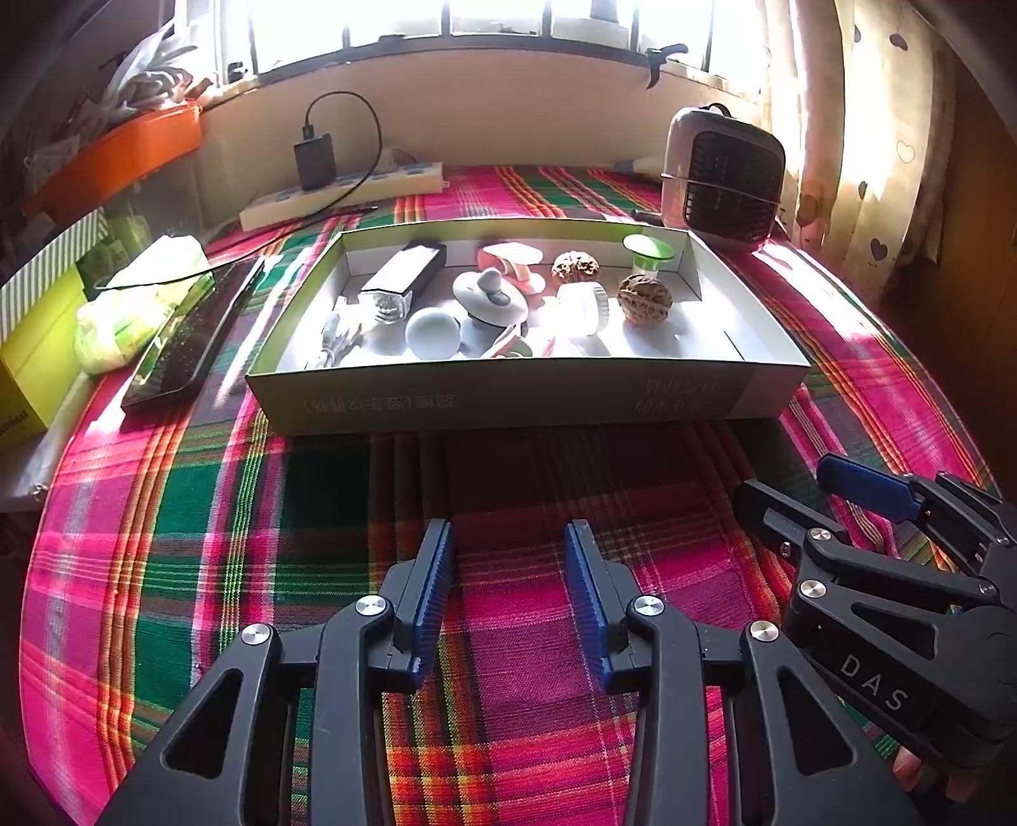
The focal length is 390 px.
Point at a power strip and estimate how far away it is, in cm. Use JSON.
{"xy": [398, 185], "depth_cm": 36.3}
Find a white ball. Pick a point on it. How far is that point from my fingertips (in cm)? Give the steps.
Where the fingertips would meet: at (507, 533), depth ≈ 13.1 cm
White ball: at (432, 331), depth ≈ 16.8 cm
Ahead = object depth - fingertip depth = 16.8 - 13.1 = 3.7 cm
Right of the fingertips ≈ -3.3 cm
Down from the fingertips ≈ -7.9 cm
Total distance = √(ahead² + right² + down²) = √(3.7² + (-3.3)² + (-7.9)²) = 9.3 cm
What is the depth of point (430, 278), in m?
0.216
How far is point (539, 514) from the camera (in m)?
0.135
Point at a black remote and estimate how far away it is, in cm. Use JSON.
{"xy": [190, 331], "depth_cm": 19.6}
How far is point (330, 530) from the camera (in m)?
0.129
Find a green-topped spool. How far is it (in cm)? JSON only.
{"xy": [648, 251], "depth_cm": 20.9}
